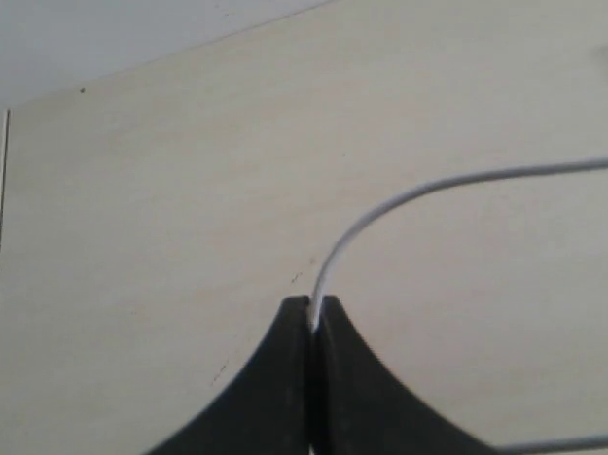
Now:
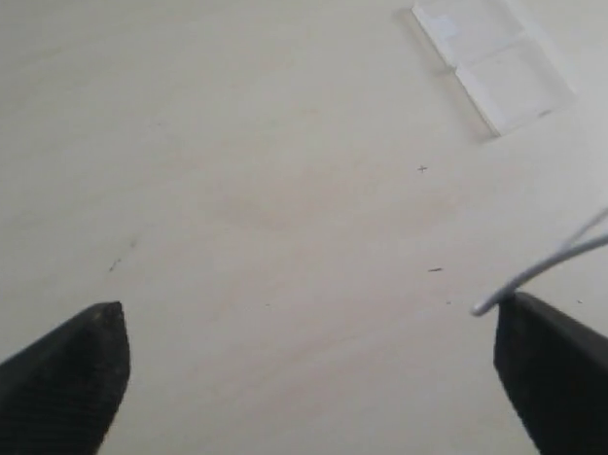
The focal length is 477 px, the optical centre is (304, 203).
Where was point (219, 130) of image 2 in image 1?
[402, 161]
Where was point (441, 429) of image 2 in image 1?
out of view
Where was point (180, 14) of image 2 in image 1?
[373, 51]
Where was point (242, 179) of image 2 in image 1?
[422, 210]
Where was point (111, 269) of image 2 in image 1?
[295, 281]
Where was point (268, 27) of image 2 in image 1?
[458, 63]
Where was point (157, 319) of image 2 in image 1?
hidden
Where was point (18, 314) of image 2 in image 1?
[218, 310]
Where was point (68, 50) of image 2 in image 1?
[274, 84]
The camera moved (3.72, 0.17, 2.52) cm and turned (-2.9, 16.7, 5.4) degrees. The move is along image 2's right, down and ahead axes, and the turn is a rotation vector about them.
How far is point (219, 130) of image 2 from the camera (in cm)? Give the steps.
In image 1: (402, 161)
Lens distortion: small
Without the rotation = (402, 161) rotated by (2.9, -16.7, -5.4) degrees = (256, 135)
Parallax in x = 256 - 219 = 37 px
Pixels from centre = 256 - 304 = -48 px
Depth = (focal length * move right - pixels from centre * move ahead) / parallax = (477 * 3.72 - (-48) * 2.52) / 37 = (1774.44 - (-120.96)) / 37 = 1895.4 / 37 = 51.2 cm
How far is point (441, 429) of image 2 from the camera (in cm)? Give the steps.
In image 1: out of view, so can't triangulate
Depth by eye ≈ 42.1 cm
